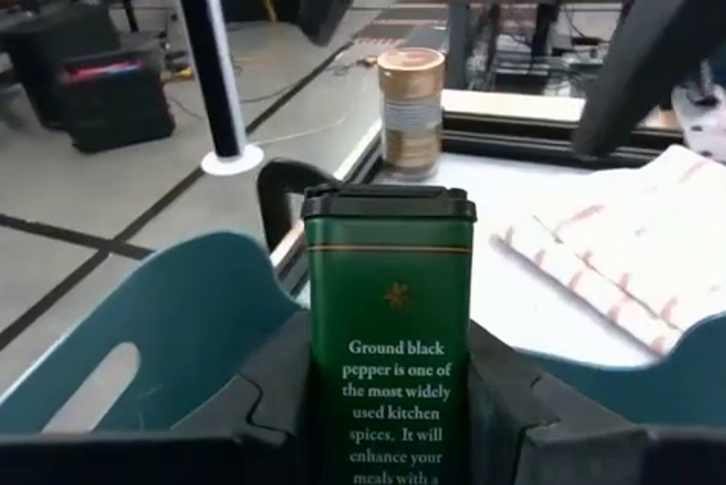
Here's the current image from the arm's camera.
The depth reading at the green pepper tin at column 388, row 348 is 0.083 meters.
